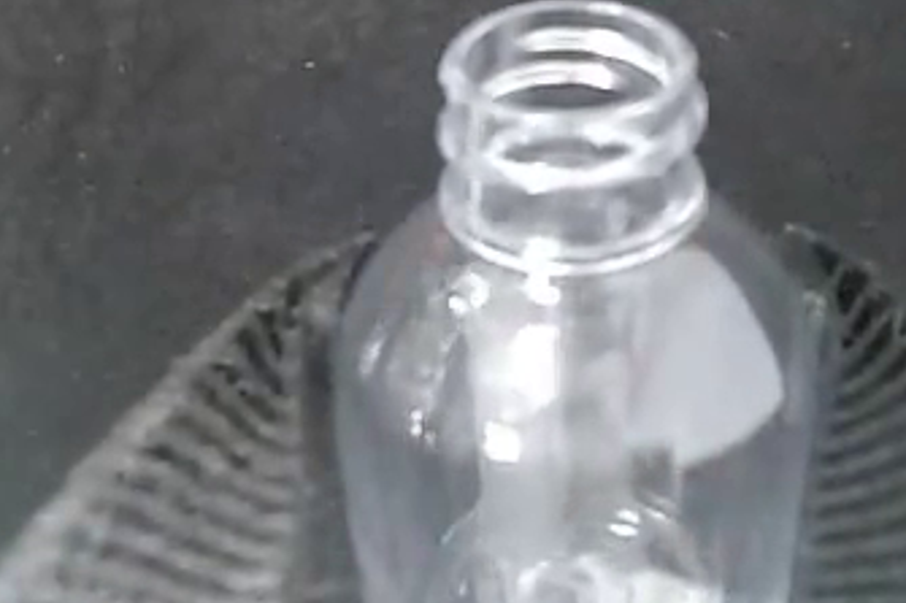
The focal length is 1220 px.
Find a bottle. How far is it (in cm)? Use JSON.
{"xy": [574, 366], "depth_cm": 10.6}
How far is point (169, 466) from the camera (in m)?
0.096
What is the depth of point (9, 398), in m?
0.191
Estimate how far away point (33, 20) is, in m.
0.192
